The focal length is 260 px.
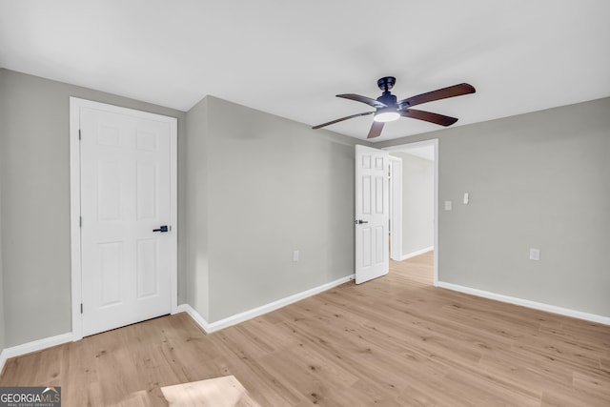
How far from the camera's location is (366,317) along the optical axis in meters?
2.83

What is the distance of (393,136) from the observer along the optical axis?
4.17 meters

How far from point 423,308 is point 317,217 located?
1711 mm

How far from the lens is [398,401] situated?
164 centimetres

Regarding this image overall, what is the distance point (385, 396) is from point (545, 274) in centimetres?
263

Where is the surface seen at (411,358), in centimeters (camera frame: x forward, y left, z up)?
(208, -86, -126)

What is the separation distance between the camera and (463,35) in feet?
5.27

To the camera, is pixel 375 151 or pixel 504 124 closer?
pixel 504 124

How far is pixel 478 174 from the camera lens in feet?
11.3

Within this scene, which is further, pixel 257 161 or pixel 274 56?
pixel 257 161

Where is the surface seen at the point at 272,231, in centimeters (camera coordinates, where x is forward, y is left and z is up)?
(306, 39, -33)

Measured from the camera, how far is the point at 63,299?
224cm

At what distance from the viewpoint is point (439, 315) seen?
289 cm

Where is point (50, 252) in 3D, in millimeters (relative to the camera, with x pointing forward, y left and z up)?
(2186, 2165, -413)

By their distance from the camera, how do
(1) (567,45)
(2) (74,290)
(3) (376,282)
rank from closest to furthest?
1. (1) (567,45)
2. (2) (74,290)
3. (3) (376,282)

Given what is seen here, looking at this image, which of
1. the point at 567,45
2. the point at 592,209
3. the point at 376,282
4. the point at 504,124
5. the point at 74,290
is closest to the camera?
the point at 567,45

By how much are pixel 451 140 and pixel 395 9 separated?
2.79 m

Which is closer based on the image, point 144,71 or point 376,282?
point 144,71

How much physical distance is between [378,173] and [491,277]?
211 cm

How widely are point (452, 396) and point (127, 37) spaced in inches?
123

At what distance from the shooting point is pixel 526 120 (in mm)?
3070

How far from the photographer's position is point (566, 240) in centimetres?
286

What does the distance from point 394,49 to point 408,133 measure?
2.42 m
